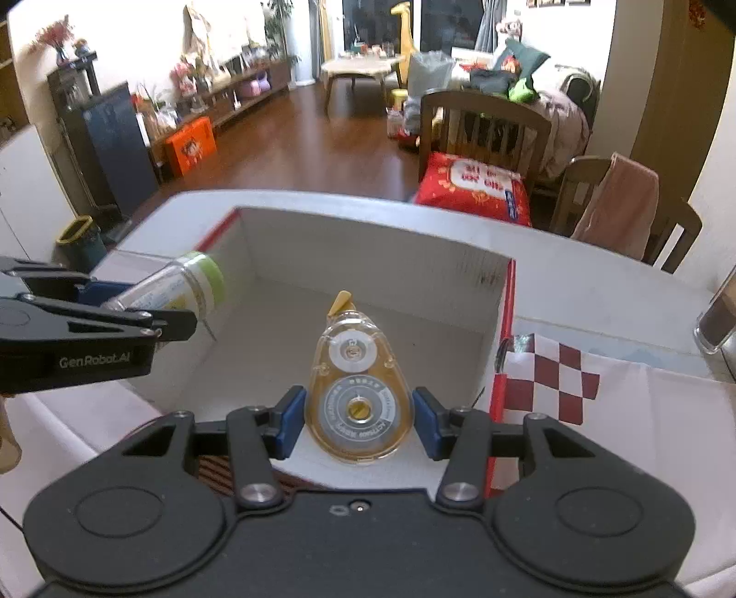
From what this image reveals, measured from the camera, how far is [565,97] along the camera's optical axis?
125.2cm

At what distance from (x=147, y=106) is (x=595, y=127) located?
2.959 meters

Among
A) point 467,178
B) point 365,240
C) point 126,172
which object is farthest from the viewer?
point 126,172

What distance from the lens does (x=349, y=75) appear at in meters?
2.594

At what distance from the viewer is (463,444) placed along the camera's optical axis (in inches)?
2.99

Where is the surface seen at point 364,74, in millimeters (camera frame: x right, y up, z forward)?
(25, 2170, 2538)

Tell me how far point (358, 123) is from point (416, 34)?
82.57 inches

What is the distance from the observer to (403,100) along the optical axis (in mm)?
2673

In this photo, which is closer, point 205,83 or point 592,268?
point 592,268

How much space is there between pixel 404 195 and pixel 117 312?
1.935m

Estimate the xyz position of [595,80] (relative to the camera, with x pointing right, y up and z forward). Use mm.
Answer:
(1249, 1255, 1175)

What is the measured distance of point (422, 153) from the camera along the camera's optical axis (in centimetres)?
110.7

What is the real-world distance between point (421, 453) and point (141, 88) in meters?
3.075

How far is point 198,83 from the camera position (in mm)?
2316

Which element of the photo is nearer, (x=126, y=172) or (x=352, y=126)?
(x=126, y=172)

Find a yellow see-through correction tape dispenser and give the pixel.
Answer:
[356, 391]

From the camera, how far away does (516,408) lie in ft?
0.925

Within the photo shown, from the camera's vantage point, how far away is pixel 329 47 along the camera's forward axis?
349.9cm
